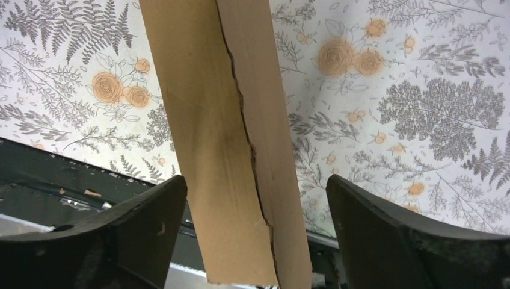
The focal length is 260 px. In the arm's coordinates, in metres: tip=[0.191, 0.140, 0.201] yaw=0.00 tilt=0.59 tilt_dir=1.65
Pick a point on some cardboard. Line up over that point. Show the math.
Cardboard: at (233, 149)
Spot straight below the gripper: (256, 177)
Gap right in the picture ≈ -0.013 m
Gap up in the picture ≈ 0.017 m
Picture right, in the arm's axes = (cos(yaw), sin(yaw)) = (cos(0.00), sin(0.00)) = (1.000, 0.000)
Picture up, in the arm's axes = (-sin(yaw), cos(yaw)) = (0.000, 1.000)
Move = gap right * picture right + gap up * picture up = -0.013 * (1.000, 0.000) + 0.017 * (0.000, 1.000) = (-0.013, 0.017) m
New position = tip + move = (0.191, 0.140) + (-0.013, 0.017) = (0.178, 0.157) m
Length of the move = sqrt((-0.013)^2 + 0.017^2) = 0.021 m
Already lined up (within 0.02 m)? 0.021 >= 0.02, so no
